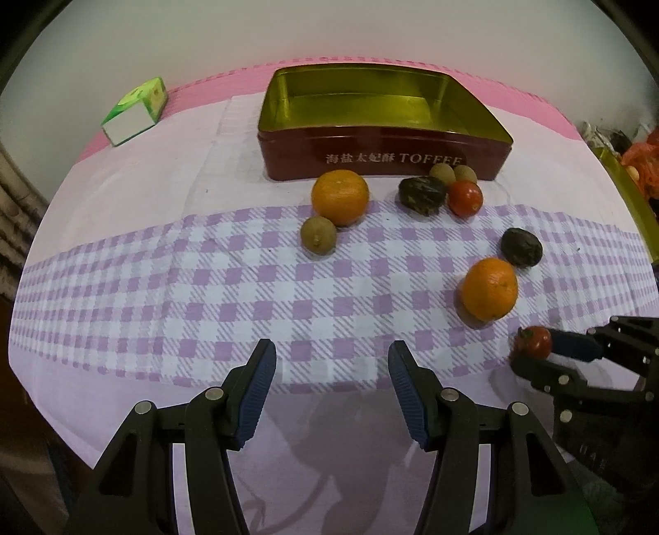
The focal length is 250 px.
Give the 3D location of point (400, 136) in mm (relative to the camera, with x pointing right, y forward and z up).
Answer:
(54, 169, 110)

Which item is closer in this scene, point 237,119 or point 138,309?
point 138,309

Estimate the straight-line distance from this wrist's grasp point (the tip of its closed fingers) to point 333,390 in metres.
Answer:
0.031

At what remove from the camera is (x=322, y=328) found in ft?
0.504

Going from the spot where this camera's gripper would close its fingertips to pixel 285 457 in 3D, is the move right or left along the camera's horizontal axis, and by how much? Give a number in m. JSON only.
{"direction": "left", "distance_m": 0.026}

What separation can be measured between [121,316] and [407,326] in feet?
0.731

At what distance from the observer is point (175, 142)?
251 mm

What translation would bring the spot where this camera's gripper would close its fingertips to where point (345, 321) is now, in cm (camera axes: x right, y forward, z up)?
(1.0, 2.5, 0.8)

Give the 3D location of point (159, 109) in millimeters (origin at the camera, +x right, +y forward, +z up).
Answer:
(-297, 292, 295)

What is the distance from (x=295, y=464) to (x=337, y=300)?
0.350 ft

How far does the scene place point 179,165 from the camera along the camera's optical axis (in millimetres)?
227

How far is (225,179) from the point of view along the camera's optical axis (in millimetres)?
210

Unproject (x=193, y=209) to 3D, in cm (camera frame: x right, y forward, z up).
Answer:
(-12.1, 19.7, 6.1)

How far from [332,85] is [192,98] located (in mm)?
259

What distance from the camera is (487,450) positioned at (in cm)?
11.7

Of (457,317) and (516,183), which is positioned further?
(516,183)

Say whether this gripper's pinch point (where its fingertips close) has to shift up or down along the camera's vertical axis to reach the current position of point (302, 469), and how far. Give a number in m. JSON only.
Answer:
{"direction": "down", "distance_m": 0.077}

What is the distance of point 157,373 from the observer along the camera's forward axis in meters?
0.139

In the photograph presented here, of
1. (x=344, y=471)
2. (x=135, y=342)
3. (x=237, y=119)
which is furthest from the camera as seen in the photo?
(x=237, y=119)

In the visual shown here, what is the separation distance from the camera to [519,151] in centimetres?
23.9

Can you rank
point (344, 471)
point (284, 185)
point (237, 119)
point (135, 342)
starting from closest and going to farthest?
point (344, 471) → point (135, 342) → point (284, 185) → point (237, 119)

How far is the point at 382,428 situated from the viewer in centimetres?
12.7

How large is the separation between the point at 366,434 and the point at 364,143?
20.1cm

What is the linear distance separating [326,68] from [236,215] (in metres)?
0.231

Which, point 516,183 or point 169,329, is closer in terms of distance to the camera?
point 169,329

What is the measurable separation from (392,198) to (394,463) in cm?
19.1

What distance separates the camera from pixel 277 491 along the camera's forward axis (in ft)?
0.363
